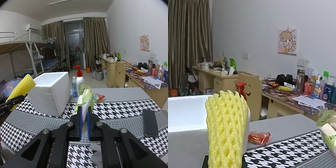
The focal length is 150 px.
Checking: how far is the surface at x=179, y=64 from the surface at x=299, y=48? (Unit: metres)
Somewhere around 2.84 m.
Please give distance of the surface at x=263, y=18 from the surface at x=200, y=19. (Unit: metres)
~2.15 m
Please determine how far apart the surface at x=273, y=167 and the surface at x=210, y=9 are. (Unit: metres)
Around 4.07 m, point to point.
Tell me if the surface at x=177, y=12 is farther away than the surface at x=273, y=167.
Yes
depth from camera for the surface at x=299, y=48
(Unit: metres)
That's 1.53 m.
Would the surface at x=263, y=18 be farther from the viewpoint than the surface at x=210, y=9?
No
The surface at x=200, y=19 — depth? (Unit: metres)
It's roughly 3.39 m from the lens.
